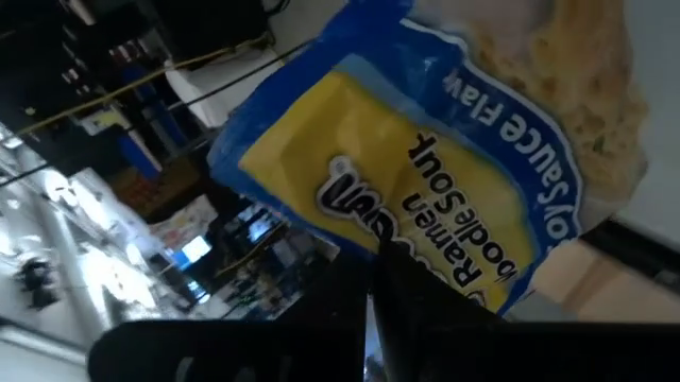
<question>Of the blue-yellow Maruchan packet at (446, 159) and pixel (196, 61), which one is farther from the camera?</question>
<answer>pixel (196, 61)</answer>
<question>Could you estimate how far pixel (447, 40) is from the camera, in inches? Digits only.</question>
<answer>3.5</answer>
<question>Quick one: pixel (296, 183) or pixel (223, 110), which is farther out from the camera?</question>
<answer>pixel (223, 110)</answer>
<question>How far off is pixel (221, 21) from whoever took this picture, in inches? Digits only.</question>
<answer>70.7</answer>
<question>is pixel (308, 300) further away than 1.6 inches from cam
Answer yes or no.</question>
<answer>yes</answer>
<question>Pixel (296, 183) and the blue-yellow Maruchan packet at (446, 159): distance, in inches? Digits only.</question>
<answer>1.7</answer>
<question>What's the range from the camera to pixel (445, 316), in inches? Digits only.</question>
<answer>2.3</answer>
